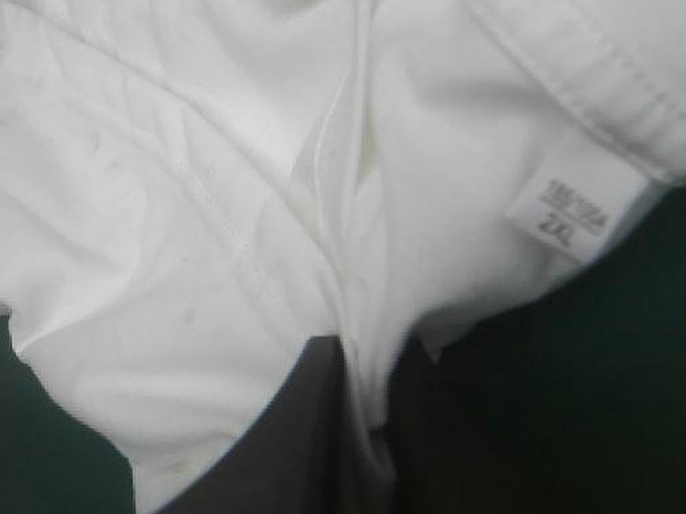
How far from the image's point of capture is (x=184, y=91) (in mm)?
180

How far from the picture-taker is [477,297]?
0.111 meters

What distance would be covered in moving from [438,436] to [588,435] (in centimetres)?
3.8

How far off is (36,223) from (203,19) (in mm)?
78

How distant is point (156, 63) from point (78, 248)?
0.187 feet

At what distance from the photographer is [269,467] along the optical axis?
0.260 feet

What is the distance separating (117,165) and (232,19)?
0.180ft

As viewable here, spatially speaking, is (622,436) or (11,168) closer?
(622,436)

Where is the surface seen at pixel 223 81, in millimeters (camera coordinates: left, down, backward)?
(31, -46, -172)

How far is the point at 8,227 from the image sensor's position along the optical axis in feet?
0.661

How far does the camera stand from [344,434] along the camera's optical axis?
10.6 centimetres

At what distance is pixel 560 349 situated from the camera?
11.6 cm

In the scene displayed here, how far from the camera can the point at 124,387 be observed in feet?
0.539

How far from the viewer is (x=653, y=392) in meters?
0.104

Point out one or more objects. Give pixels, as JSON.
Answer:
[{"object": "collar band", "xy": [600, 54]}]

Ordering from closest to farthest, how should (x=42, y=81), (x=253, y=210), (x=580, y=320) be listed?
1. (x=580, y=320)
2. (x=253, y=210)
3. (x=42, y=81)

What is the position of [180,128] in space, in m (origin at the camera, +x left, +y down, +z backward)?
(0.043, -0.034, -0.176)

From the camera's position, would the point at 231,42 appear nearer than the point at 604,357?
No
